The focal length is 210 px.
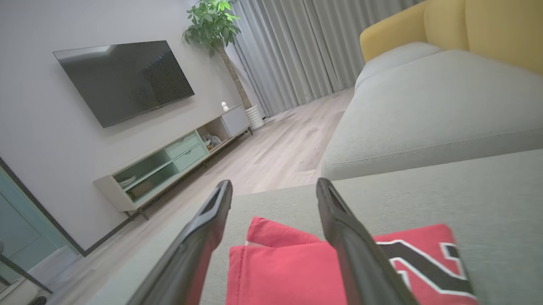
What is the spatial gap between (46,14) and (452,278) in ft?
9.90

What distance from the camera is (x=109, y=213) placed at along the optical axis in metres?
1.88

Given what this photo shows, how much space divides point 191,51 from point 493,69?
3.26 m

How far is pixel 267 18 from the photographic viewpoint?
10.699ft

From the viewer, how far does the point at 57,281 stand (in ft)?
4.94

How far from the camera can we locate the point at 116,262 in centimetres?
138.2

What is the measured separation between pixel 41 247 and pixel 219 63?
10.267 ft

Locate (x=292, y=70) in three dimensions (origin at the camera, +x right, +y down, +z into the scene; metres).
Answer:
(0.337, -1.669, 3.497)

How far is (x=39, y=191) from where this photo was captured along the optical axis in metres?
1.53

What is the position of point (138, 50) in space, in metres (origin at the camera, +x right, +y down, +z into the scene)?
(-1.457, -1.295, 2.223)

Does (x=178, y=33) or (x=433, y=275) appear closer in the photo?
(x=433, y=275)

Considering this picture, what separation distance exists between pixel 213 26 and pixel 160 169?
83.21 inches

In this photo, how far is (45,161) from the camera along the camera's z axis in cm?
158.5

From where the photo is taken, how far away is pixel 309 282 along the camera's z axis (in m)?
0.17

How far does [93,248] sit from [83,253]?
0.07 m

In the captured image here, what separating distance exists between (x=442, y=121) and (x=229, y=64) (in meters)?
3.31

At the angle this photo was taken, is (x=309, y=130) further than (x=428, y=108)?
Yes

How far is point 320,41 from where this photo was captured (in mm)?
3118

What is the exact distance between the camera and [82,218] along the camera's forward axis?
171.8 centimetres

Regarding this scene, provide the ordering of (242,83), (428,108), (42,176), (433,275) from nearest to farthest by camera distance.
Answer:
1. (433,275)
2. (428,108)
3. (42,176)
4. (242,83)

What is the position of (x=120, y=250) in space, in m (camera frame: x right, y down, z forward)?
(-1.130, 0.609, 1.530)

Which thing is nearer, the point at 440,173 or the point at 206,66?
the point at 440,173

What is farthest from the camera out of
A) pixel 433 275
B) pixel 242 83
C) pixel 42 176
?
pixel 242 83
